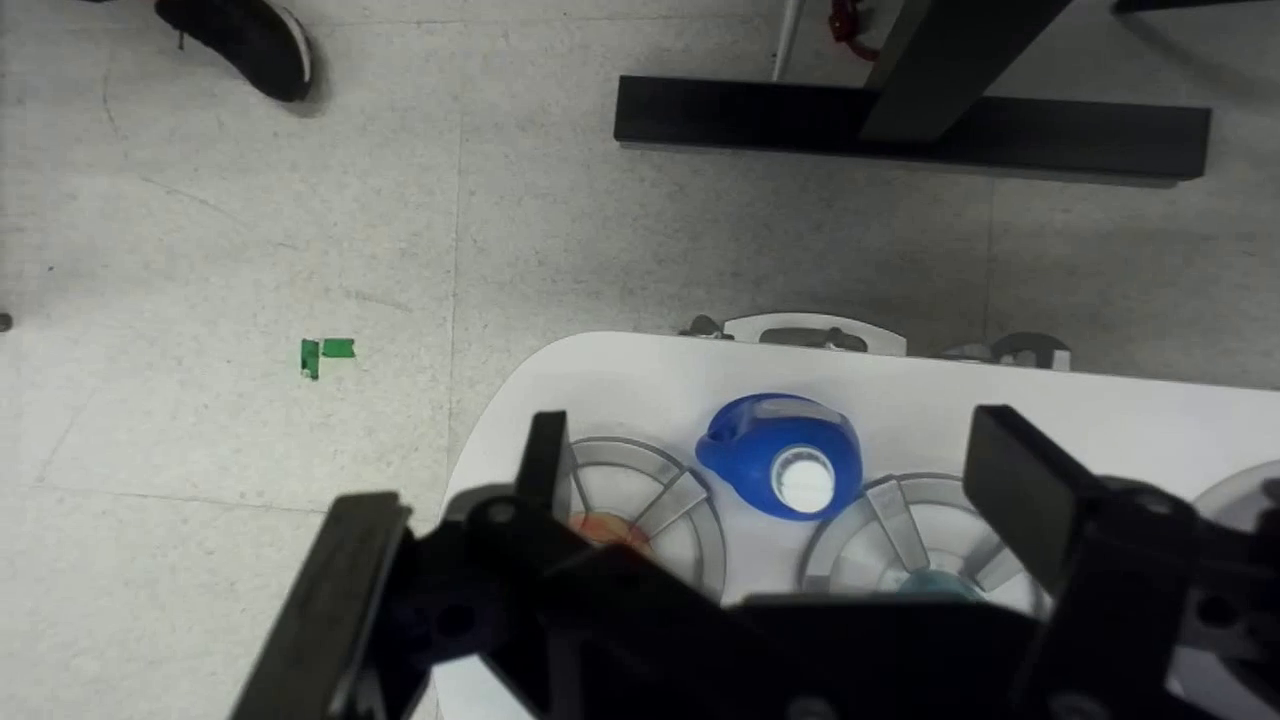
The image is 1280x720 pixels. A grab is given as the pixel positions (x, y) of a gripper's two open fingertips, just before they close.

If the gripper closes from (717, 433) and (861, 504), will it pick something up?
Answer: No

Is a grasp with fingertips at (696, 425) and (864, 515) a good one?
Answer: No

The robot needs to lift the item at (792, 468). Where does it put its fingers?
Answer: [[775, 546], [801, 391]]

